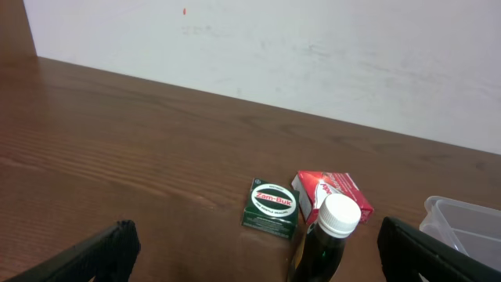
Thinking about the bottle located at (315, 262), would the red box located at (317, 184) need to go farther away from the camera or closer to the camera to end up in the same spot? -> closer
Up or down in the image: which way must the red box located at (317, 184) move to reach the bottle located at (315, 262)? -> down
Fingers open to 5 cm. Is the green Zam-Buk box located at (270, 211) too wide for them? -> yes
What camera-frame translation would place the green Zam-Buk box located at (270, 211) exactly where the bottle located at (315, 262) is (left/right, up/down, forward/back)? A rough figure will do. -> right: 3 cm, down: 2 cm and back: 9 cm
